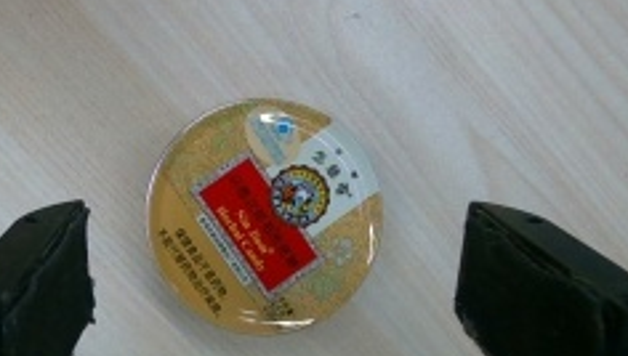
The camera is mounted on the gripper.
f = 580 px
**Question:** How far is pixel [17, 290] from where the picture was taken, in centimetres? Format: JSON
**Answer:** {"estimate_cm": 6.7}

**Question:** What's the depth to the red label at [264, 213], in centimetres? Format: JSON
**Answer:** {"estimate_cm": 16.8}

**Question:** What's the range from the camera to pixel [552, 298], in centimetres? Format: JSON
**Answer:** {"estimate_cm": 7.9}

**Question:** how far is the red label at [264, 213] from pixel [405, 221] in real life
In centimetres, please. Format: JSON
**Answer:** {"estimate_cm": 5.9}

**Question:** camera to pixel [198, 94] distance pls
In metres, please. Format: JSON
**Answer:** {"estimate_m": 0.186}

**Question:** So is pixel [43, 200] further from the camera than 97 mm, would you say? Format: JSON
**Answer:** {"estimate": true}

